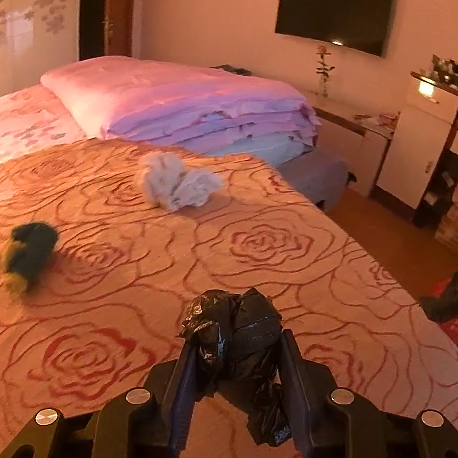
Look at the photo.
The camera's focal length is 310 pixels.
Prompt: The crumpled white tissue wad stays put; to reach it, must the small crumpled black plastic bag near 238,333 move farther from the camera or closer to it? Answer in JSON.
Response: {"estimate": "farther"}

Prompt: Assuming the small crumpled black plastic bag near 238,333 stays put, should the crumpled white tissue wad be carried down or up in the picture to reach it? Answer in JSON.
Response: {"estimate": "down"}

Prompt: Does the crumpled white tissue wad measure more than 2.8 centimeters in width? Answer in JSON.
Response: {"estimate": true}

